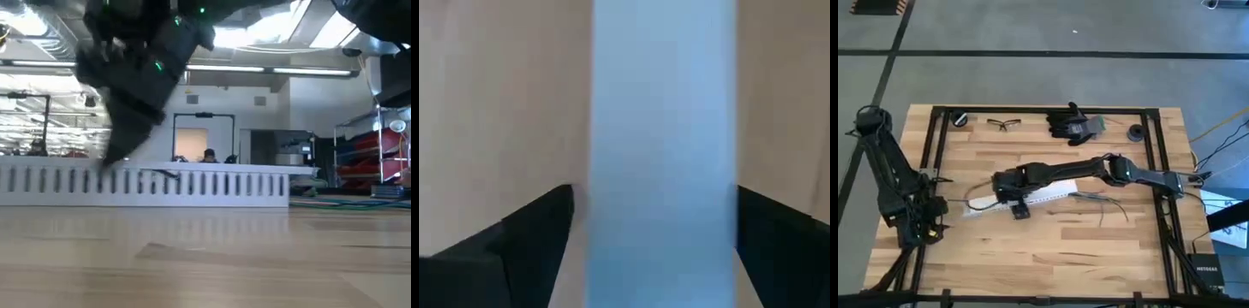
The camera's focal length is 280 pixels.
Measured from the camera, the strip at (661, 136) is 4 inches away.
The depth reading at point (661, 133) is 4 inches.
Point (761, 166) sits 5 inches from the camera.
